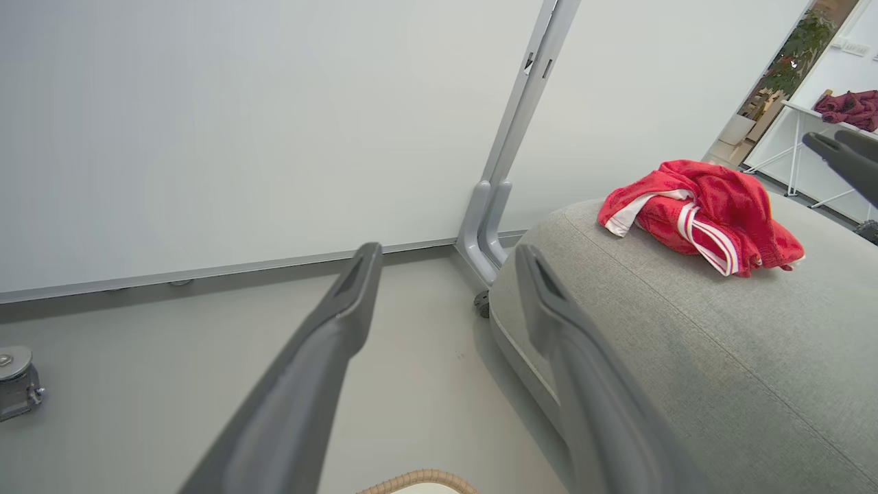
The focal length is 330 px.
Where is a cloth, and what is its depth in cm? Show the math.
Location: (696, 203)
Edge pixels: (694, 254), (726, 168)
Apparent size = √((726 − 694)² + (254 − 168)²) = 92 px
Physical size ≈ 11.7 cm
Depth = focal length × physical size / apparent size = 330 × 11.7 / 92 = 42.0 cm
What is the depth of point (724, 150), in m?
3.112
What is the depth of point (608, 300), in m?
0.428
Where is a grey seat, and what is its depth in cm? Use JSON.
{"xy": [748, 352], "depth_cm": 33.8}
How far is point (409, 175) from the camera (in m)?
0.656
